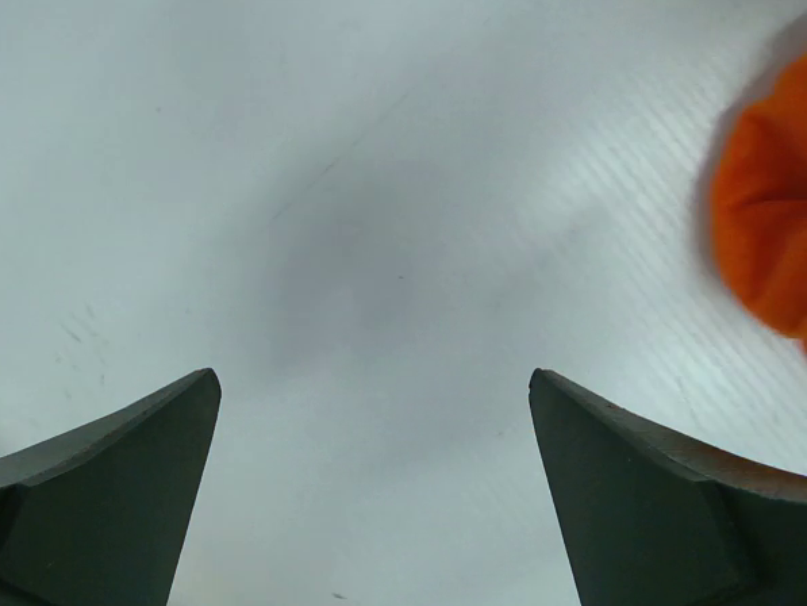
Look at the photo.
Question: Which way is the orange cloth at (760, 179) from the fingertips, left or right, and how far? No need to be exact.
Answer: Right by 13 centimetres

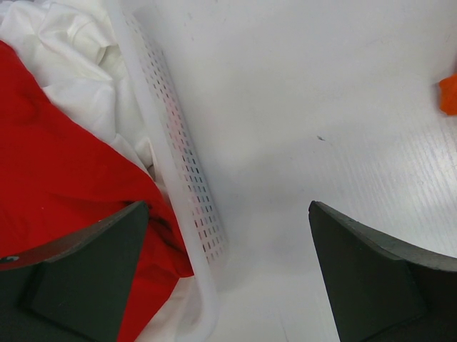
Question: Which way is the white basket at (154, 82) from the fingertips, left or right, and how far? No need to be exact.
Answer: Left by 7 centimetres

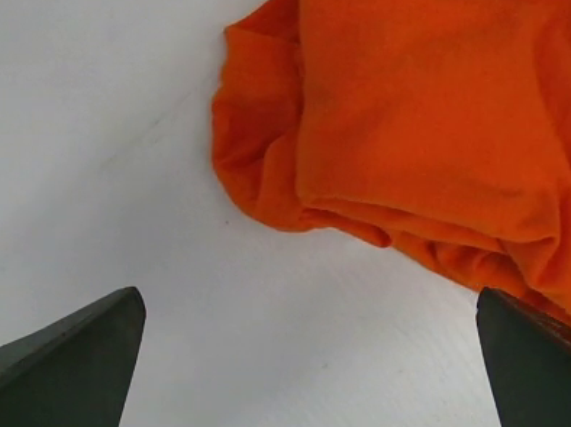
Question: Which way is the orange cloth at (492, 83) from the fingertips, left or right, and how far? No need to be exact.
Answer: Right by 6 centimetres

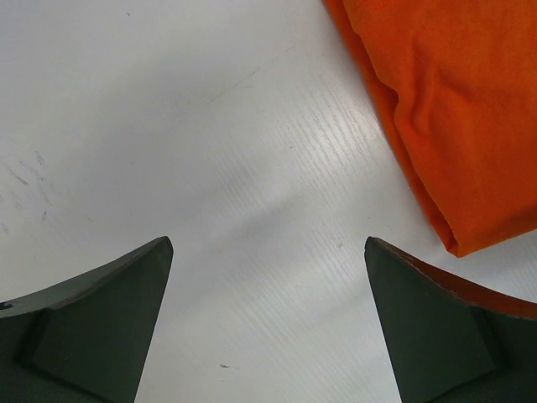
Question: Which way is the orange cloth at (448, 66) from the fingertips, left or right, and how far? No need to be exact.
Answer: Right by 11 centimetres

